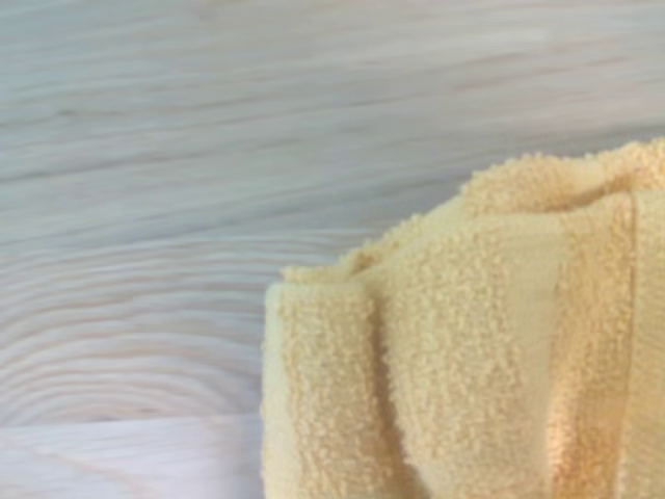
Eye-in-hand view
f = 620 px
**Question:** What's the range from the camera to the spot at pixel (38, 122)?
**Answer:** 201 millimetres

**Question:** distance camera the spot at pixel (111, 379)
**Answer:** 184 millimetres

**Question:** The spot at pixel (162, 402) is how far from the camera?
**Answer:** 181 millimetres

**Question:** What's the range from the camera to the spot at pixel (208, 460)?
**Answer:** 177 millimetres

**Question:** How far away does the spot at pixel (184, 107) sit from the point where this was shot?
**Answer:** 198 millimetres

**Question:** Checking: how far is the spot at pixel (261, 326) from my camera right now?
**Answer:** 183 millimetres

